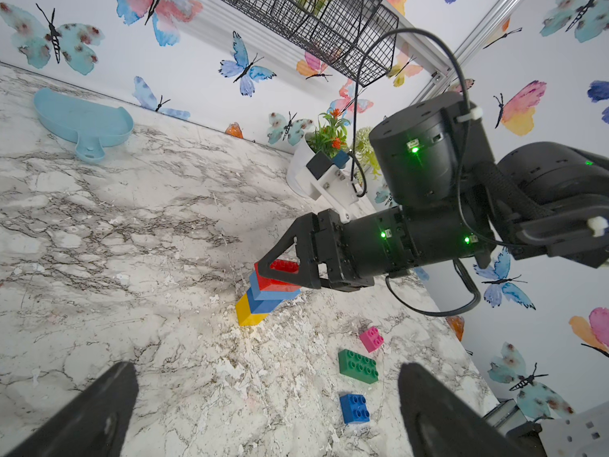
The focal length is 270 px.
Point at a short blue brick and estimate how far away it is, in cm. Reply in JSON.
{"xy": [259, 306], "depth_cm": 33.6}
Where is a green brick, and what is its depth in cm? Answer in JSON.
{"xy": [356, 367], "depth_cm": 43.1}
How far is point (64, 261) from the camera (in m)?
0.334
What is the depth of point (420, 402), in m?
0.079
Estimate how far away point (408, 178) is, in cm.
19.2
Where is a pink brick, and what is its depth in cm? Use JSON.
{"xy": [373, 339], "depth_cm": 48.4}
